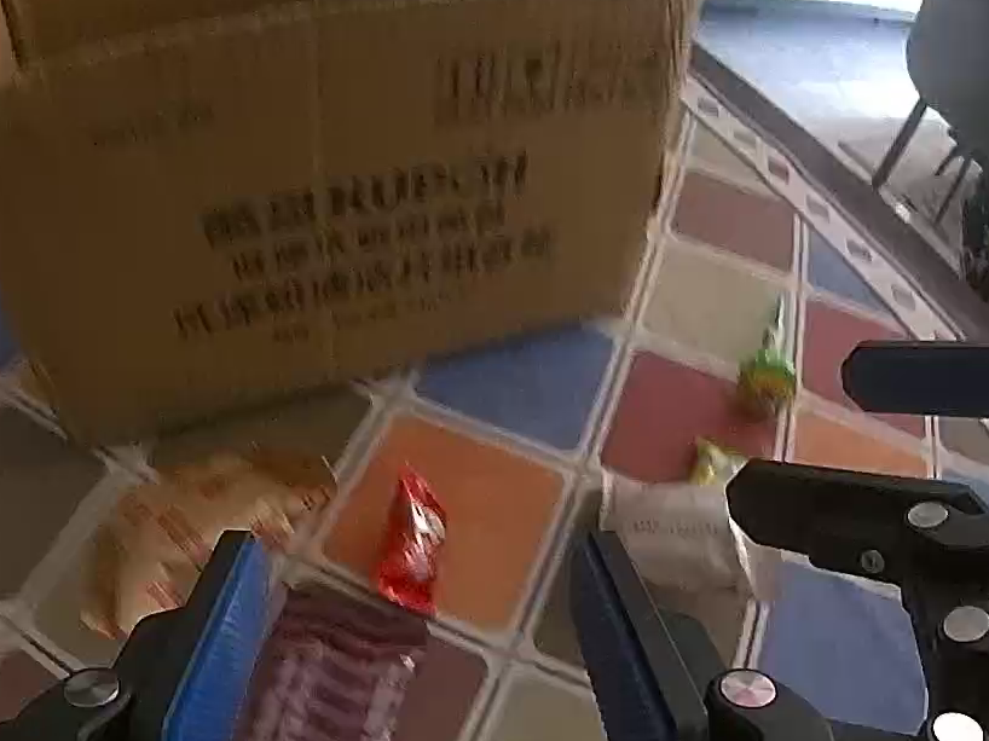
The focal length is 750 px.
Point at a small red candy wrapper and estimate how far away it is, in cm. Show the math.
Pixel: (416, 521)
Edge pixels: (402, 605), (422, 477)
Apparent span = √((422 - 402)² + (605 - 477)²) = 130 px
Actual span ≈ 4.1 cm
Distance = focal length · actual span / apparent span = 750 · 4.1 / 130 = 23.7 cm
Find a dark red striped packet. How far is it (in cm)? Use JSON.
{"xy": [336, 664], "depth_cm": 20.5}
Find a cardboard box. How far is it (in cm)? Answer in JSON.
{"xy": [269, 150], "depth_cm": 19.1}
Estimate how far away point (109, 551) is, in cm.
19.8
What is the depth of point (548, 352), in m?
0.296
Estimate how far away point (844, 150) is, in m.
1.771
